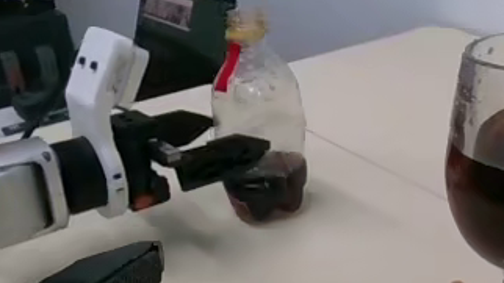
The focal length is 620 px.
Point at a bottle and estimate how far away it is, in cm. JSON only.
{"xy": [257, 93], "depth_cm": 43.4}
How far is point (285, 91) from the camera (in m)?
0.450
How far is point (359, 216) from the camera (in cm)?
46.7
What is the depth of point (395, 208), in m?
0.477
